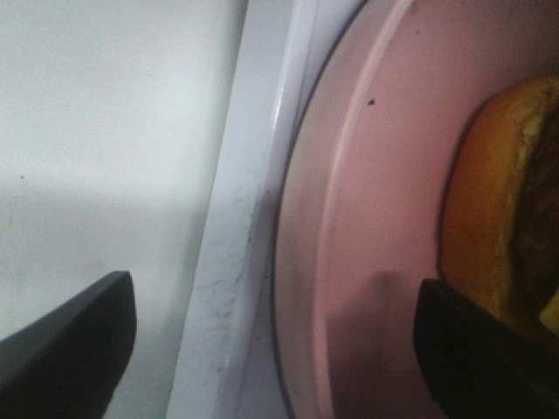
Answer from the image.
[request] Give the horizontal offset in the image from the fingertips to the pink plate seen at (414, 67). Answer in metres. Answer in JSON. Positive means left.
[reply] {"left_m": -0.042}
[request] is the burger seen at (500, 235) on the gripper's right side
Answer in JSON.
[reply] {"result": true}
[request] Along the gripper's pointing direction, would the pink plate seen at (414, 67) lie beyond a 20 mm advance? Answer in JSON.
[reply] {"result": true}
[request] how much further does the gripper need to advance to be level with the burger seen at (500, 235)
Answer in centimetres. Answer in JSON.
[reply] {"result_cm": 1.9}
